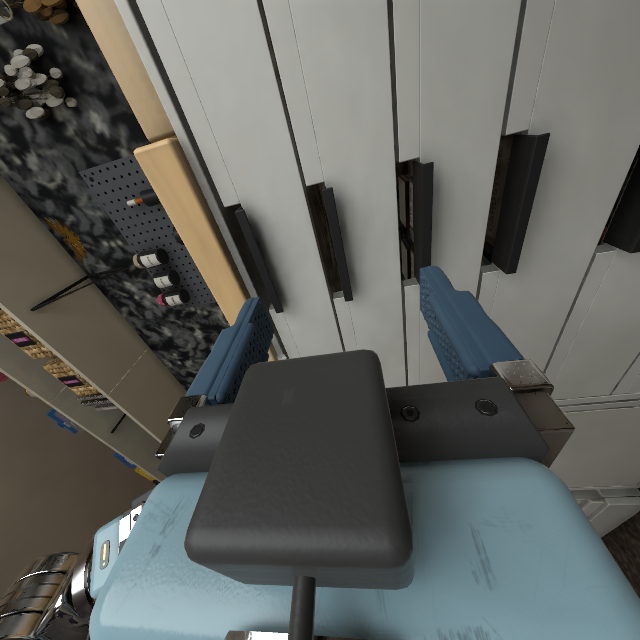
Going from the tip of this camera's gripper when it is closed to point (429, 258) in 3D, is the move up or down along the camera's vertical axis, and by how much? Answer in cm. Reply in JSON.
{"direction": "up", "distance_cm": 5.0}

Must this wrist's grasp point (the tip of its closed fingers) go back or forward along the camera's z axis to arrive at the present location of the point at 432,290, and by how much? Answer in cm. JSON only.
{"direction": "back", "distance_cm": 3.5}

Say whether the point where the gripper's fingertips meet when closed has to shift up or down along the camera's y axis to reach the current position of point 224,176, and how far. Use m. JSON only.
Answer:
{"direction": "up", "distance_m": 0.119}

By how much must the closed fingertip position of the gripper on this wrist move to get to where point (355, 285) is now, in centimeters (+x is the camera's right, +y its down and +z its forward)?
(2.9, -2.9, 13.5)

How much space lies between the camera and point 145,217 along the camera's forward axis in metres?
0.886

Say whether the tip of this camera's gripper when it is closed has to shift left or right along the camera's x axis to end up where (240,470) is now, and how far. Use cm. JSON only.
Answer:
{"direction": "left", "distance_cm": 2.5}

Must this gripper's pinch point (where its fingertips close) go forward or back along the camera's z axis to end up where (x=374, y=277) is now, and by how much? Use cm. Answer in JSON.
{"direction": "forward", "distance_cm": 12.7}

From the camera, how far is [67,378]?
1025 mm

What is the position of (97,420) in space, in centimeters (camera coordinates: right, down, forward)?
(-114.2, 51.6, 130.1)

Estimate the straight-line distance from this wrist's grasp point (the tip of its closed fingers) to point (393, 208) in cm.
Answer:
13.8

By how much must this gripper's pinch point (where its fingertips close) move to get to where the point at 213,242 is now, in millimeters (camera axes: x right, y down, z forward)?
(-120, -67, 99)

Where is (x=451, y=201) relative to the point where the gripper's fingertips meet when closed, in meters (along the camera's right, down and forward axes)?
(0.109, -0.098, 0.077)

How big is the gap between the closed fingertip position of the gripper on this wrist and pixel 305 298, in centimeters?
15.2

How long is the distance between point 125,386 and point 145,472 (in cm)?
79.9

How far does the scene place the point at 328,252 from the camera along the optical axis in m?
0.427

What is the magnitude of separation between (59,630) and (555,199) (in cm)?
57.0

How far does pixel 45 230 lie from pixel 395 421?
4.609 ft

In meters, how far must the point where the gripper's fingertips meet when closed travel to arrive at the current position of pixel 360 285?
0.141

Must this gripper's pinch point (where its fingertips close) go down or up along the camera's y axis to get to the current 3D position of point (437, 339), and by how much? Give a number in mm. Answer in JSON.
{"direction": "down", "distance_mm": 21}

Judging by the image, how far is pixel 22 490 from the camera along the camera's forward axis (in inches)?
52.95
